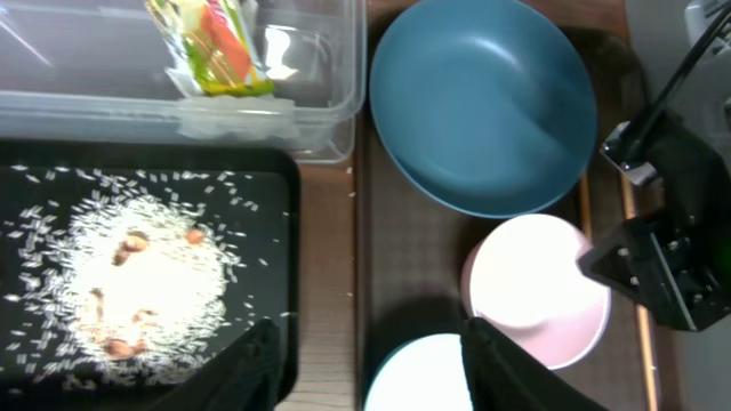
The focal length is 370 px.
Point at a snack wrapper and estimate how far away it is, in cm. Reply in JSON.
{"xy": [201, 24], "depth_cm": 24.7}
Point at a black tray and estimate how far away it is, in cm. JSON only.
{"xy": [265, 172], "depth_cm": 31.5}
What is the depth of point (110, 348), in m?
0.273
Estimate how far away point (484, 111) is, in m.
0.357
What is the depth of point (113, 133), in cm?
25.5
